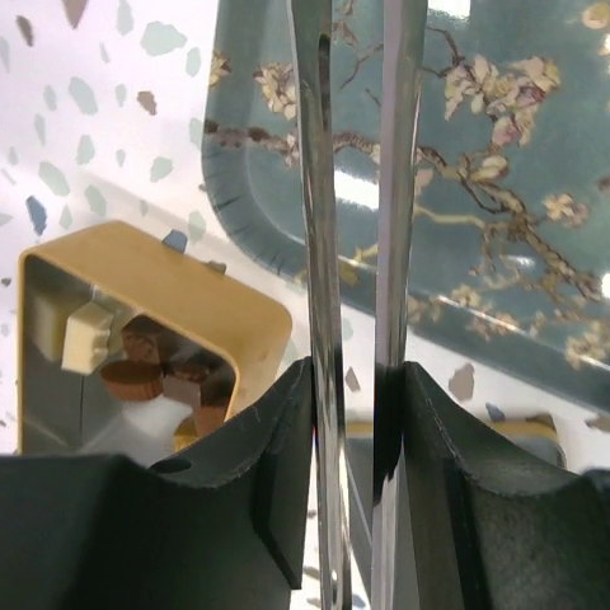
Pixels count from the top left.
Is the chocolate near (128,380) positioned less than 8.4 cm from the arm's fingertips?
No
need to line the fingers up with the tray near (586,225), which way, left or right? Reply in plain English.
Right, judging by the image.
Tell me the along-axis distance from the gripper's tips to the tray near (586,225). Give it in centimeters. Reply in plain English.
6 cm forward.
